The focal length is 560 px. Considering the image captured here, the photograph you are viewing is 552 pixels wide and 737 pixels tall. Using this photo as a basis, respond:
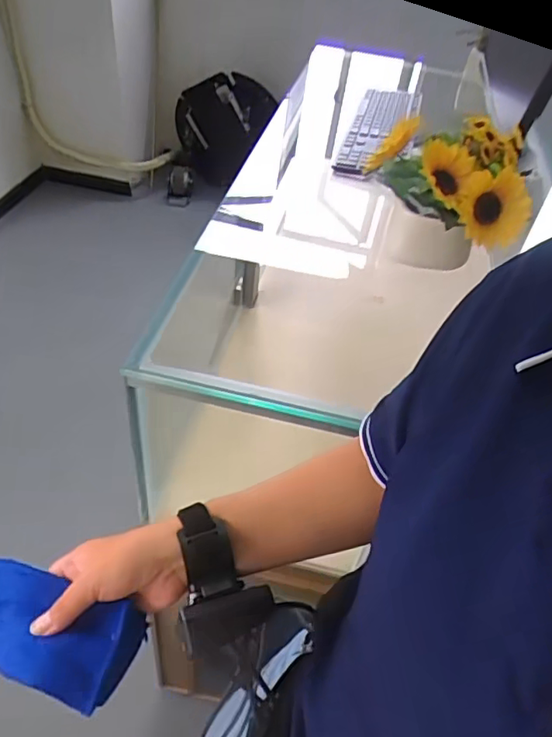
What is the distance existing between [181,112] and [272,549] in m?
2.643

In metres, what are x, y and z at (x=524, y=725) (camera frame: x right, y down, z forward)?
(0.092, 0.132, 0.209)

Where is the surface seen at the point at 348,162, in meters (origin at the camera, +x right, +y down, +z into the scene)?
(0.126, -0.359, 0.983)

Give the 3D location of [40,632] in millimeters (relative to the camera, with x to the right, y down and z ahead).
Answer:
(-166, 187, 398)

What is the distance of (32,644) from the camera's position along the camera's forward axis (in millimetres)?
396

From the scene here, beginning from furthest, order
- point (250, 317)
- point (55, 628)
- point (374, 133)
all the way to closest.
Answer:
1. point (250, 317)
2. point (374, 133)
3. point (55, 628)

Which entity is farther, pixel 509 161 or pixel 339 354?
pixel 339 354

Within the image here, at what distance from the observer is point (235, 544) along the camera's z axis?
422mm

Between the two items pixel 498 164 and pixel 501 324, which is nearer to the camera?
pixel 501 324

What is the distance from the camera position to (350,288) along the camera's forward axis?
1.275 meters

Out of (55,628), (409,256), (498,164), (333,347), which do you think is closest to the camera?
(55,628)

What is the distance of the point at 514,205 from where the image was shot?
667 mm

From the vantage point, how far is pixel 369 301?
1270 mm

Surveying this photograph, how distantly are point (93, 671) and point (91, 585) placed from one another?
5.9cm

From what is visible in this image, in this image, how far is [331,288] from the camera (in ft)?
4.226

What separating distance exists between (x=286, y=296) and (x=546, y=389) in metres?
1.012

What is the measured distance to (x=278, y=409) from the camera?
0.572 meters

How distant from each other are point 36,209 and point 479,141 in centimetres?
246.2

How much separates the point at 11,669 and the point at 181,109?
266.5cm

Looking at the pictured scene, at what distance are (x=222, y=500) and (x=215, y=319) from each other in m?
1.406

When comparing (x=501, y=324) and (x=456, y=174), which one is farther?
(x=456, y=174)

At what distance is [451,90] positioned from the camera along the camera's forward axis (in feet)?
4.891

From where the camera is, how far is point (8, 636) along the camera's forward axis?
1.329 feet
